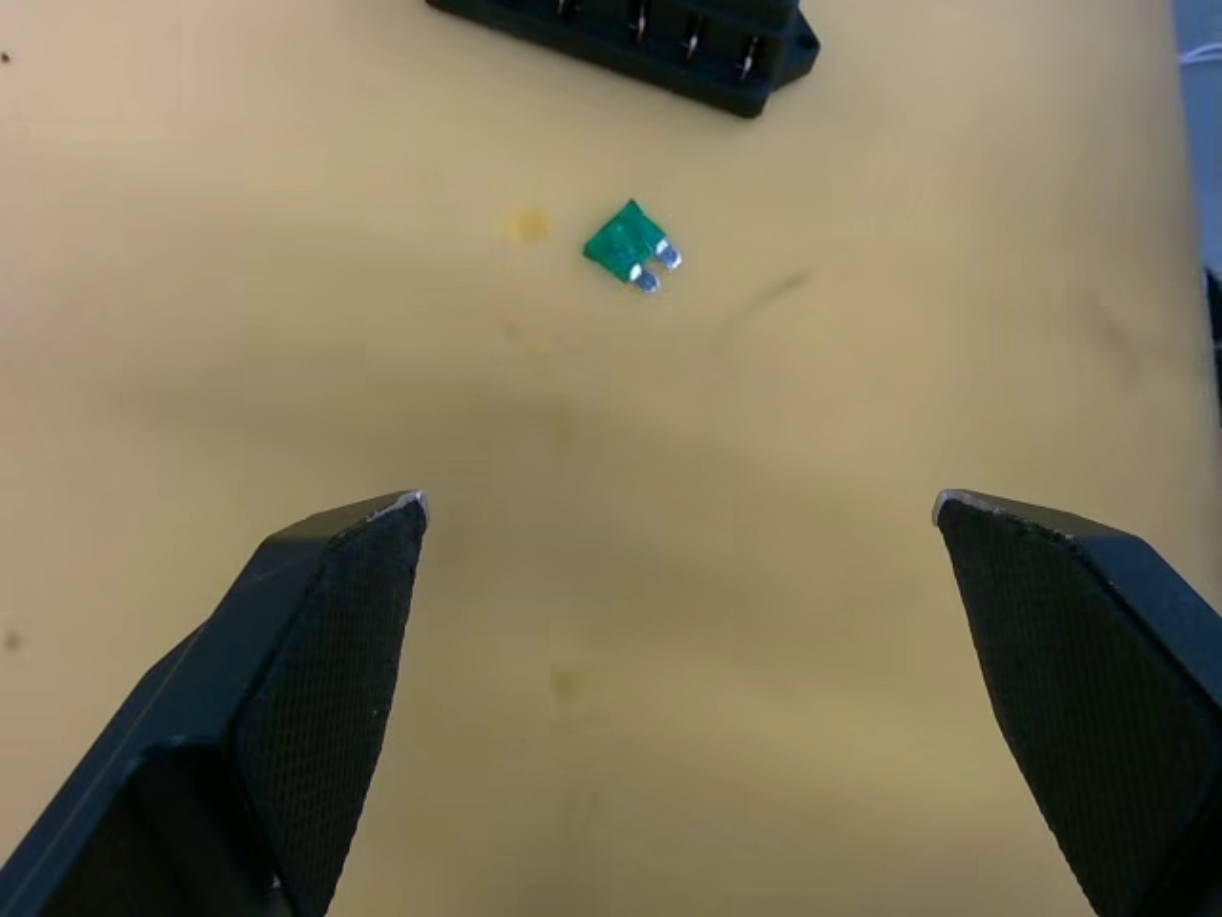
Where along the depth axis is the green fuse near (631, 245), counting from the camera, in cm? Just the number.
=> 18.0
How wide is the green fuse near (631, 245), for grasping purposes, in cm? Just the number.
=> 1.8
